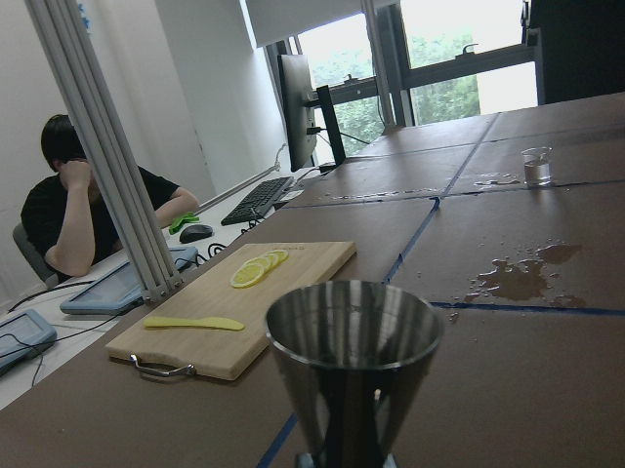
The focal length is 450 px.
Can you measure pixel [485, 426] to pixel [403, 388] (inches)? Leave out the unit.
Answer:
8.4
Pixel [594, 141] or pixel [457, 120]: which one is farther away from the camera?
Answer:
pixel [457, 120]
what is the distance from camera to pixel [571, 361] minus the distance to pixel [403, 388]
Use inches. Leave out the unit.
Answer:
8.2
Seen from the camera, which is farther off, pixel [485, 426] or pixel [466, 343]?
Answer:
pixel [466, 343]
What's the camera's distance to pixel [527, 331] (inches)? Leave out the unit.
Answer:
18.2
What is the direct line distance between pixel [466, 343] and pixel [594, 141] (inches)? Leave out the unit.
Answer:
29.4
